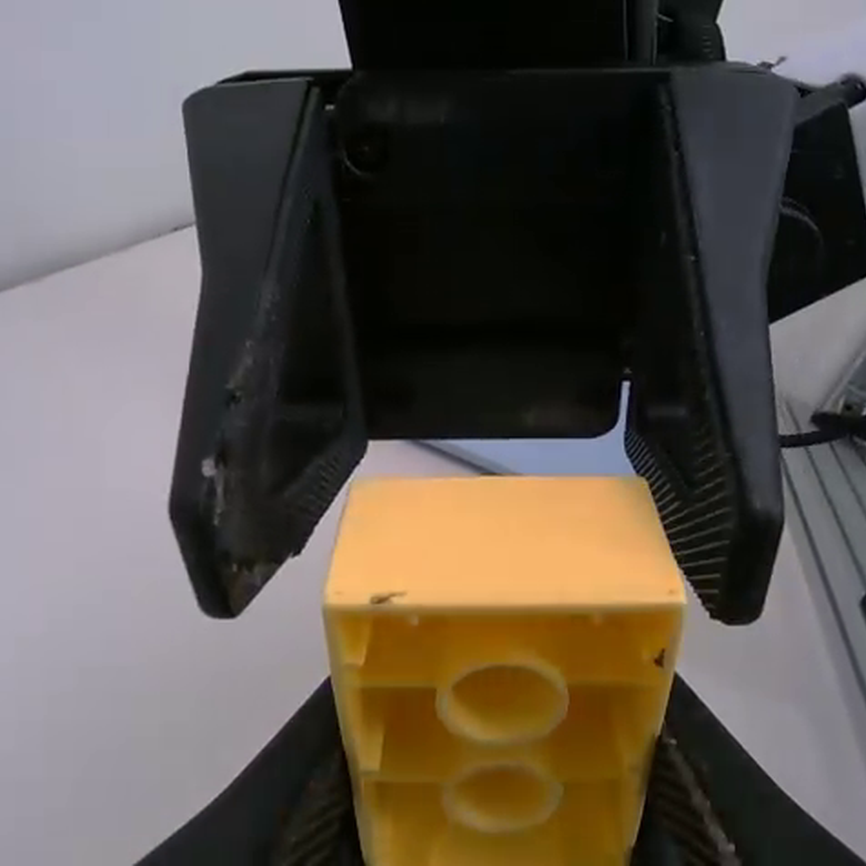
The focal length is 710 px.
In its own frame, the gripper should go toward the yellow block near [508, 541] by 0.1 cm to the right and 3.2 cm up.
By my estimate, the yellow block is 7.2 cm from the camera.
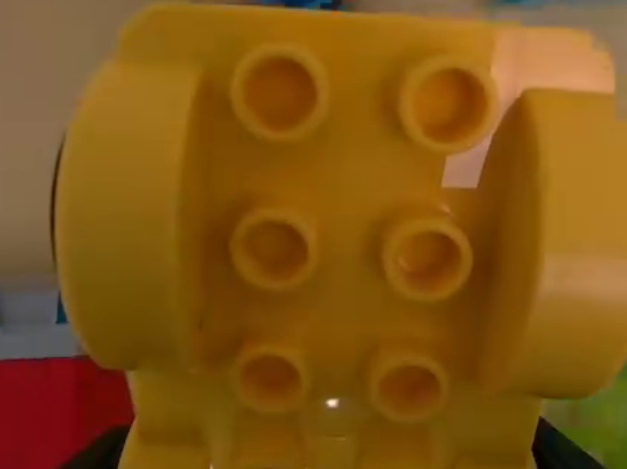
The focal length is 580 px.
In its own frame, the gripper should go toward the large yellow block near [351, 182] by 0.3 cm to the right and 5.1 cm up.
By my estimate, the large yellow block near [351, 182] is 6.3 cm from the camera.
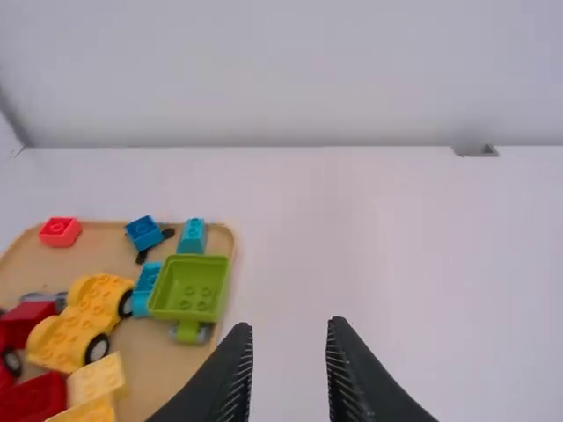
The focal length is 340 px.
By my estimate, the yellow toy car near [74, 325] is 30.1 cm from the camera.
